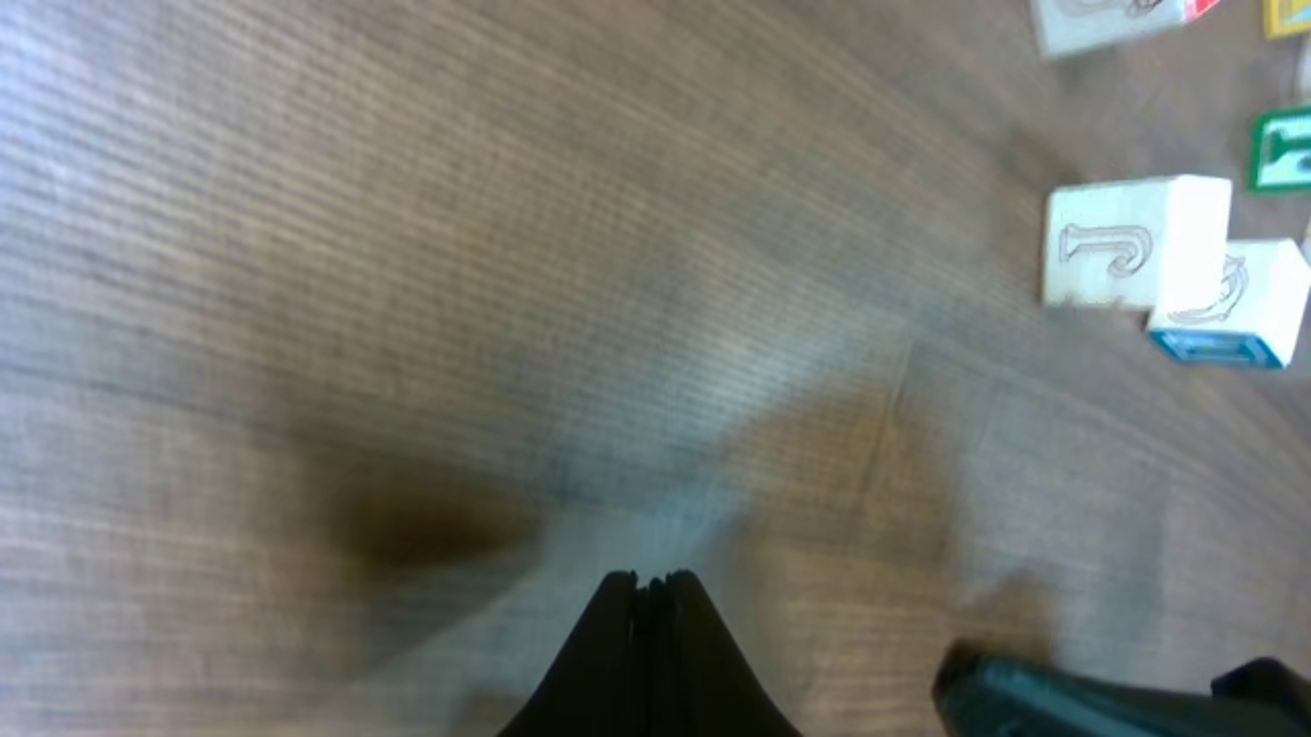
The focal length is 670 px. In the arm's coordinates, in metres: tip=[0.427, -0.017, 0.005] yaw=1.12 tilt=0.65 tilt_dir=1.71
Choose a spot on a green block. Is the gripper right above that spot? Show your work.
Green block: pixel (1281, 134)
Going straight down, the gripper lands at: (589, 558)
Error right in the image ≈ 0.276 m
Error up in the image ≈ 0.104 m
Image right, in the arm's axes = (cos(yaw), sin(yaw)) = (cos(1.12), sin(1.12)) = (0.436, 0.900)
Image up, in the arm's axes = (-sin(yaw), cos(yaw)) = (-0.900, 0.436)
Move = error right · image right + error up · image up = 0.276 · (0.436, 0.900) + 0.104 · (-0.900, 0.436) = (0.027, 0.294) m
Target = tip + move = (0.427, -0.017) + (0.027, 0.294) = (0.454, 0.277) m
Distance to move = √(0.027² + 0.294²) = 0.295 m
Lined up (within 0.02 m)? 0.295 ≥ 0.02, so no
